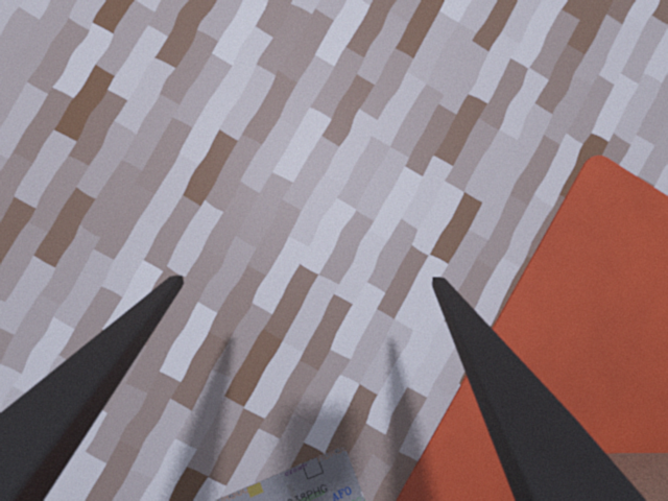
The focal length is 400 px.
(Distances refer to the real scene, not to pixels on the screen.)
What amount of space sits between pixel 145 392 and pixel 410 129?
0.231m

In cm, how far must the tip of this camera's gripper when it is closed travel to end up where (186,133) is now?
16.3

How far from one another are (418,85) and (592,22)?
127mm

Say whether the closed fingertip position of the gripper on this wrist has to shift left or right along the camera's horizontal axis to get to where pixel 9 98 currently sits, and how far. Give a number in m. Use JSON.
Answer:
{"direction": "left", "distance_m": 0.186}

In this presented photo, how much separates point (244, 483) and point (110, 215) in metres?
0.182

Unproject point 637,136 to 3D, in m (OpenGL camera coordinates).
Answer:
(0.202, 0.076, -0.266)

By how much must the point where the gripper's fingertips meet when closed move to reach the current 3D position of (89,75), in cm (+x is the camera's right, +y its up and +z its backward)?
(-14.0, 11.6, -11.1)

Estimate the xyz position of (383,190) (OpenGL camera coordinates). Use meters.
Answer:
(0.032, 0.038, -0.254)

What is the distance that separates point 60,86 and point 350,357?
0.243 meters

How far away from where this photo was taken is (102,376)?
8.8cm

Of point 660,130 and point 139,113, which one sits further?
point 660,130

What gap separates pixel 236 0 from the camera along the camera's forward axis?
9.87 inches

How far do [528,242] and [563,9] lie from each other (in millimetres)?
157

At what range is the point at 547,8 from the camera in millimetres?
265

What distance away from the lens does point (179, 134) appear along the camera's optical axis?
24.6cm

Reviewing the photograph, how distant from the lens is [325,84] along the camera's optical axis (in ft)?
0.830

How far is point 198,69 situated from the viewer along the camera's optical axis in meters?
0.248

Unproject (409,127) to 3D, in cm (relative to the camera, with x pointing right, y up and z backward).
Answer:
(4.9, 7.9, -25.6)

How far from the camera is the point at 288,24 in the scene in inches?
9.94

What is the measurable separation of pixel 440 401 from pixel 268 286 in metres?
0.131

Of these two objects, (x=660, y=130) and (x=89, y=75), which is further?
(x=660, y=130)

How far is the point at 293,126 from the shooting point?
251 millimetres

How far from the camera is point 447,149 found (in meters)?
0.257
